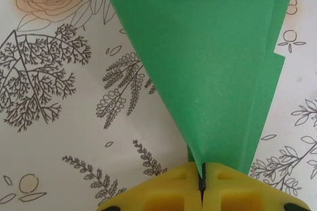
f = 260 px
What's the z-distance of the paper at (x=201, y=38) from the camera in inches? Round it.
4
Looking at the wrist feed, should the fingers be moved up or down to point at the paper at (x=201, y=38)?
up
